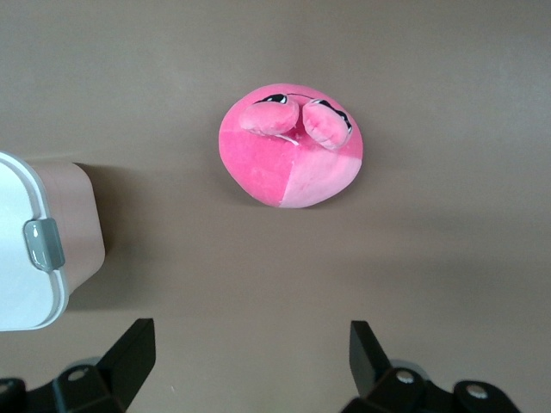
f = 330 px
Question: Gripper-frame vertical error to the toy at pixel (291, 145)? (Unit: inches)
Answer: up: 4.1

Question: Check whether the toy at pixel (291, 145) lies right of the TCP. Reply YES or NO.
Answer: YES

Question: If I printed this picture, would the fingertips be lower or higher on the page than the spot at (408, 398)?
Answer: higher

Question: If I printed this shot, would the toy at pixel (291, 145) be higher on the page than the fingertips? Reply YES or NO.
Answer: YES

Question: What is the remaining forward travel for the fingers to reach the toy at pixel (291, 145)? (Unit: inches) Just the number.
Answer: 8.6

